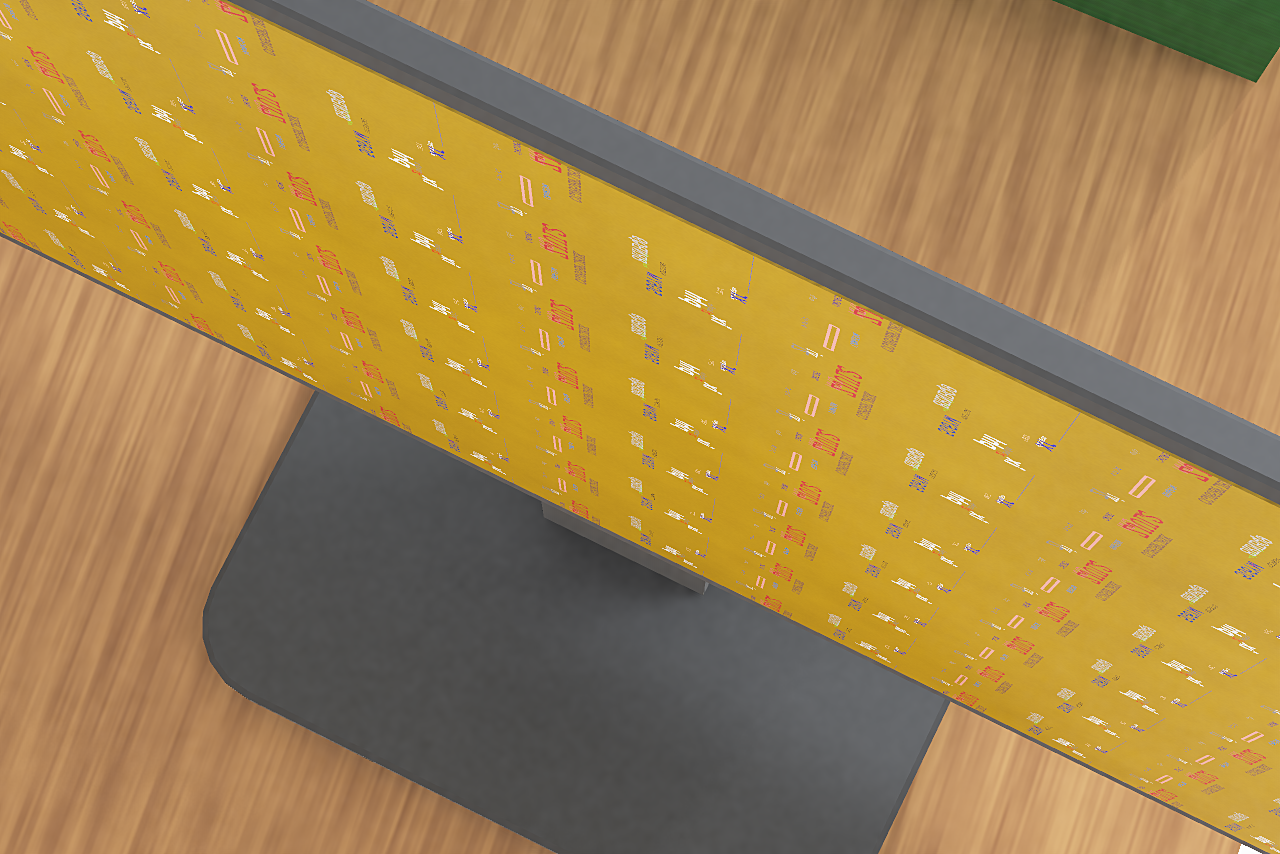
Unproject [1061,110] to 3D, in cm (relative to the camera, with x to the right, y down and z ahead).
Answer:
(13.6, -10.2, 99.8)

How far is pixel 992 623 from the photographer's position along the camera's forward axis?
0.71 metres

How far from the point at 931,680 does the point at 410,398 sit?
6.28 inches

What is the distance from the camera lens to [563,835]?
0.94 m

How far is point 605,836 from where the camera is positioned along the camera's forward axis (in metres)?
0.94

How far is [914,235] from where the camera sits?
990 mm

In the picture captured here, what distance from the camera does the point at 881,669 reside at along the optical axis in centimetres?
95.3

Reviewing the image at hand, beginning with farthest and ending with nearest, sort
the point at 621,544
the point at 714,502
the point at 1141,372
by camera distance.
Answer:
1. the point at 621,544
2. the point at 714,502
3. the point at 1141,372

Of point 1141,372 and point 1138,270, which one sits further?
point 1138,270

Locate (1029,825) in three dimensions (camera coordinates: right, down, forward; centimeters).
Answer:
(12.0, 12.3, 95.4)

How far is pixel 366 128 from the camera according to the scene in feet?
1.79

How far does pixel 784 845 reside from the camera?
94.3 centimetres

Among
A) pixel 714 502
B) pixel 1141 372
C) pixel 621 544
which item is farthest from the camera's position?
pixel 621 544

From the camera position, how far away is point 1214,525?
52.4cm

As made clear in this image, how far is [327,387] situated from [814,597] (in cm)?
15.2

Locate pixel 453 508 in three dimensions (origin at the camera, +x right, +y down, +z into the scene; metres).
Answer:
(-0.058, 0.025, 0.963)

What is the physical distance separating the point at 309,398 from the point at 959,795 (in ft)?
0.78

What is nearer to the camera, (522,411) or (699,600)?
(522,411)

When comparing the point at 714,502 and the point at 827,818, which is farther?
the point at 827,818

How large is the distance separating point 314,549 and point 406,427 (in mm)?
121

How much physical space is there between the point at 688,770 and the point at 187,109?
1.308ft

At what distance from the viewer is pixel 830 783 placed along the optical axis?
947mm

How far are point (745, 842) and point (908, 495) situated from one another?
0.34 m
